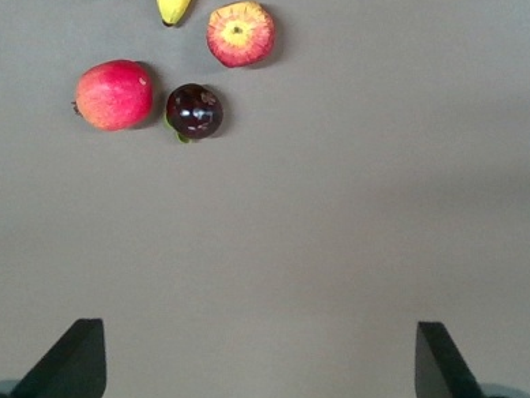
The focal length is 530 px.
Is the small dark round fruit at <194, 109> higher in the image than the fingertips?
Yep.
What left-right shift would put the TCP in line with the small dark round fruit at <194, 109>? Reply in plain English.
Centering the tool tip on the small dark round fruit at <194, 109> calls for a sideways translation of 0.094 metres to the left.
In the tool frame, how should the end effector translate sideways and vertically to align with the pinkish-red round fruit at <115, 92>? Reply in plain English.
To line the gripper up with the pinkish-red round fruit at <115, 92> in its own frame, it should move 0.173 metres to the left and 0.087 metres up.
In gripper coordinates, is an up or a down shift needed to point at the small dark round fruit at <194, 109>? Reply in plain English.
To aim directly at the small dark round fruit at <194, 109>, the end effector must shift, in its own frame, up.
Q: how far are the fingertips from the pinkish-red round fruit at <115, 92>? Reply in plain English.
From the end effector fingertips to the pinkish-red round fruit at <115, 92> it is 0.431 metres.
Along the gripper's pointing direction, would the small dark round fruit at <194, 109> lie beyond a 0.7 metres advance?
Nope.
